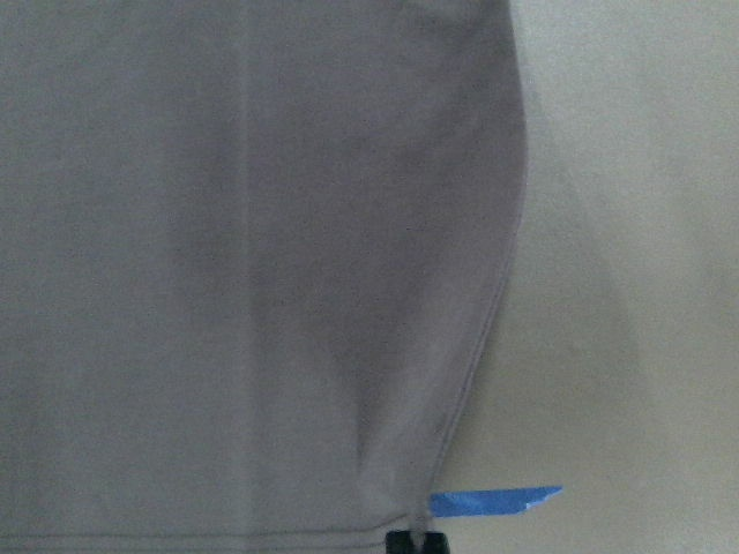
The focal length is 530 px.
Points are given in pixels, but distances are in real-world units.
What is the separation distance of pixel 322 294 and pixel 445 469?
91mm

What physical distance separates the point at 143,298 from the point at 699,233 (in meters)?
0.24

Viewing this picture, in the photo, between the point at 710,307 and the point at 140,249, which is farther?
the point at 140,249

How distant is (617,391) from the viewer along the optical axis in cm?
21.5

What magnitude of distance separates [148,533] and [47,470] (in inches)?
2.38

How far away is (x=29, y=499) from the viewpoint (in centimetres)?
26.0

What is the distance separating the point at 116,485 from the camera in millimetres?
252

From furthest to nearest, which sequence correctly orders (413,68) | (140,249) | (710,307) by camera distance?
(140,249)
(413,68)
(710,307)

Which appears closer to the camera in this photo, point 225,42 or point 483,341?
point 483,341

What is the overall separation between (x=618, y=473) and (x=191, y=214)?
21.8 cm

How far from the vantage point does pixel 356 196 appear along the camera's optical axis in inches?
9.41

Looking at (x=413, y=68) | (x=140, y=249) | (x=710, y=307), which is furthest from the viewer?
(x=140, y=249)

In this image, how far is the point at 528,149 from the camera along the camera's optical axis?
0.23 meters

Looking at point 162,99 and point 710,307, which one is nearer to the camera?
point 710,307

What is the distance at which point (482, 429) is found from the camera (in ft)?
0.73

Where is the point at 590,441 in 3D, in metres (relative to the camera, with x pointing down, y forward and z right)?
(0.067, 0.216, 0.089)

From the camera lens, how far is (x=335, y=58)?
24.4 centimetres

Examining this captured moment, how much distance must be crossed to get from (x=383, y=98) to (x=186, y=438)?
180 mm

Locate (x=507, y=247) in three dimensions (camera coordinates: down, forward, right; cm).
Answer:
(-1.2, 22.5, 5.8)

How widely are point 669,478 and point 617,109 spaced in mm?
150

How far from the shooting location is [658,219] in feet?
0.71

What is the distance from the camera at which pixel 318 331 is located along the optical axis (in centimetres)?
23.9

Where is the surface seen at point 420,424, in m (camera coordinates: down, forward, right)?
(0.062, 0.224, 0.021)
